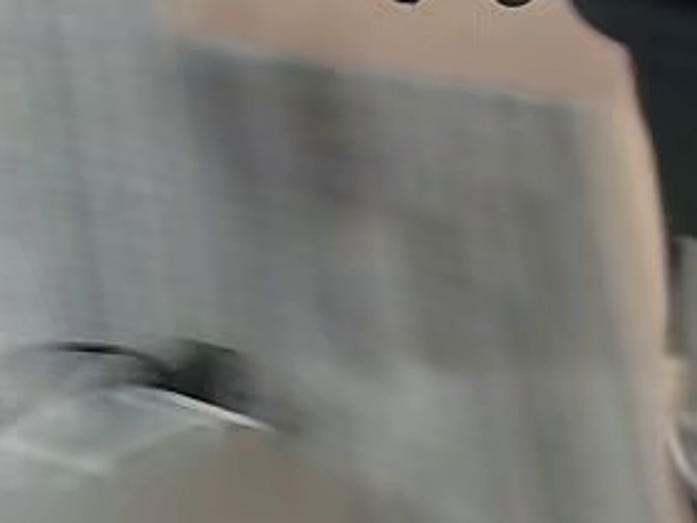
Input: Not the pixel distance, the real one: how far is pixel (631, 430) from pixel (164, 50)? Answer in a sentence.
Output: The distance separating pixel (631, 430) and pixel (164, 50) is roughly 0.547 m.
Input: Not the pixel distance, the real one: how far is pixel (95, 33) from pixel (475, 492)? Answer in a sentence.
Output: The distance separating pixel (95, 33) and pixel (475, 492) is roughly 0.504 m.
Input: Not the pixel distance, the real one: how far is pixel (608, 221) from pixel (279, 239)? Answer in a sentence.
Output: The distance separating pixel (608, 221) and pixel (279, 239) is roughly 0.327 m.
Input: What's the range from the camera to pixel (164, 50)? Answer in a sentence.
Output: The camera is separated from pixel (164, 50) by 0.624 m.
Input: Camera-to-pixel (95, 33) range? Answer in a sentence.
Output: Measured from the camera, pixel (95, 33) is 0.609 m away.
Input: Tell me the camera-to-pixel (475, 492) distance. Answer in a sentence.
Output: The depth of pixel (475, 492) is 0.695 m.
